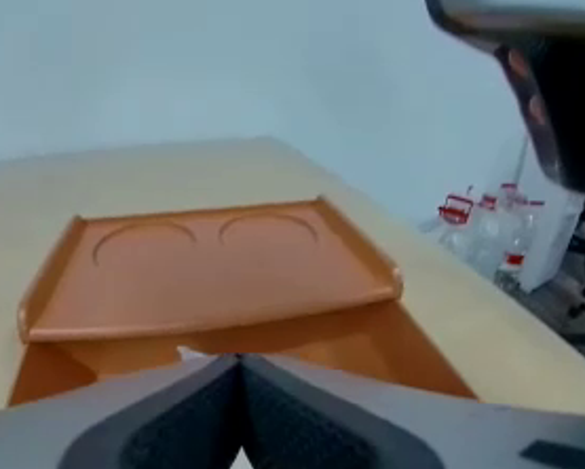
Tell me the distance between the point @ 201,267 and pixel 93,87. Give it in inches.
29.2
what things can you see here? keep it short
orange-brown tray-like piece, pale table, gripper, clear bottles, dark device
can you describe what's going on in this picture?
a gripper with dark fingertips is in front of an orange-brown tray-like piece with raised sides, resting on a pale tabletop. behind it is a plain, light bluish wall. off to the right, past the table's edge, there are some clear bottles with red tops, and a dark device pokes in at the top corner.
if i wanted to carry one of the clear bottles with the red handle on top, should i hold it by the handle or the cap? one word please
handle
